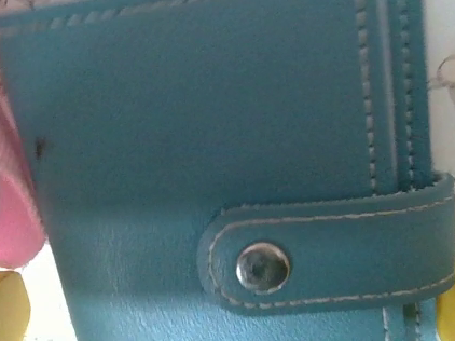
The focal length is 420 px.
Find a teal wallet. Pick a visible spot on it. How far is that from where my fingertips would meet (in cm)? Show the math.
Where the fingertips would meet: pixel (229, 289), depth ≈ 9.3 cm
Teal wallet: pixel (248, 215), depth ≈ 7.6 cm
Ahead = object depth - fingertip depth = 7.6 - 9.3 = -1.7 cm
Right of the fingertips ≈ 0.3 cm
Down from the fingertips ≈ -2.0 cm
Straight-line distance = √(ahead² + right² + down²) = √((-1.7)² + 0.3² + (-2.0)²) = 2.6 cm
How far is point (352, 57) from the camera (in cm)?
7.3
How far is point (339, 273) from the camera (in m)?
0.076
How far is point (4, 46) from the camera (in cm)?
8.0
